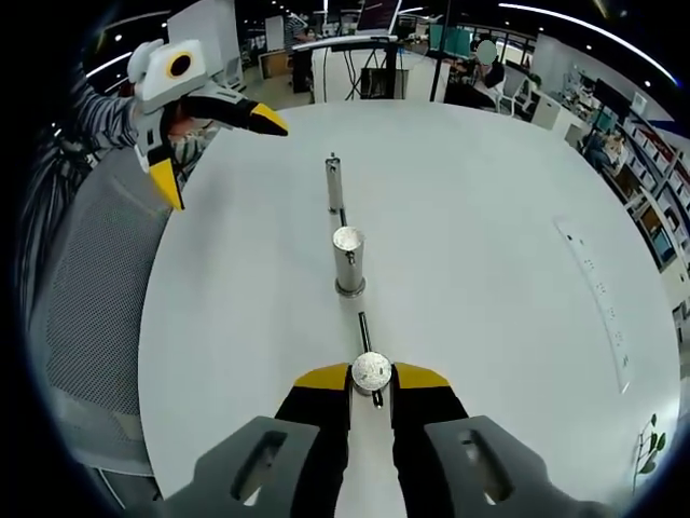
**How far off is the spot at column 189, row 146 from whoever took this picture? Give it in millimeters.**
The camera is 611 millimeters from the spot at column 189, row 146.

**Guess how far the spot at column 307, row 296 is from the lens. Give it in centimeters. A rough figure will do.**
It's roughly 19 centimeters from the lens.

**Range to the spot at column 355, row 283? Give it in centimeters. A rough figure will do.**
It's 18 centimeters away.

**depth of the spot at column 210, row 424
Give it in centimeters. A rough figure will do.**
That's 12 centimeters.

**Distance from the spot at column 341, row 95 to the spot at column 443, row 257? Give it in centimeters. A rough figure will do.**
I'd say 199 centimeters.

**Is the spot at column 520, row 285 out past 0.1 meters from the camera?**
yes

